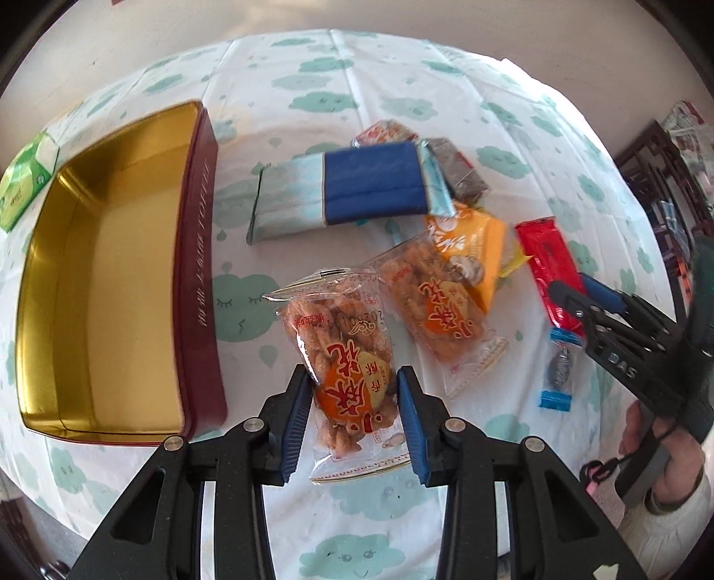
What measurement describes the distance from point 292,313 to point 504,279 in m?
0.16

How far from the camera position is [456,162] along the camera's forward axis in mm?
179

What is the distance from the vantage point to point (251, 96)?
0.703ft

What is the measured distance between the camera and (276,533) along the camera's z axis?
0.12 m

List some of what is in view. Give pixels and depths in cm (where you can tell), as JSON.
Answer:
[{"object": "clear twist-snack pack", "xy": [346, 365]}, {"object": "table", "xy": [277, 89], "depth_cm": 22.0}, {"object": "gold-lined toffee tin", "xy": [106, 277]}]

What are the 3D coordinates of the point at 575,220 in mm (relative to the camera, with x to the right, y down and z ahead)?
(248, -93, 225)

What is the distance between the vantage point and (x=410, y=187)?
14.1cm

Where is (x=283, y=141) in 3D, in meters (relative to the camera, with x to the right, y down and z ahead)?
(-0.060, -0.137, 0.198)

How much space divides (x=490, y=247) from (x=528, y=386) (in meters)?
0.11

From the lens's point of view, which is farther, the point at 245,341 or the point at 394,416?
the point at 245,341

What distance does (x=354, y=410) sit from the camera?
0.10 meters

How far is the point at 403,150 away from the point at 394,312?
101 millimetres

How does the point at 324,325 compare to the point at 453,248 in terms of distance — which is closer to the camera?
the point at 324,325

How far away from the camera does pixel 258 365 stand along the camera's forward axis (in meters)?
0.15

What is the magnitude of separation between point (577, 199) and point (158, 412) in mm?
458

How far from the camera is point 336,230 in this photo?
179 millimetres

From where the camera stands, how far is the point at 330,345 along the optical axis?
4.27 inches

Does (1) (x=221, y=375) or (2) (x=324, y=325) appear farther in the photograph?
(1) (x=221, y=375)
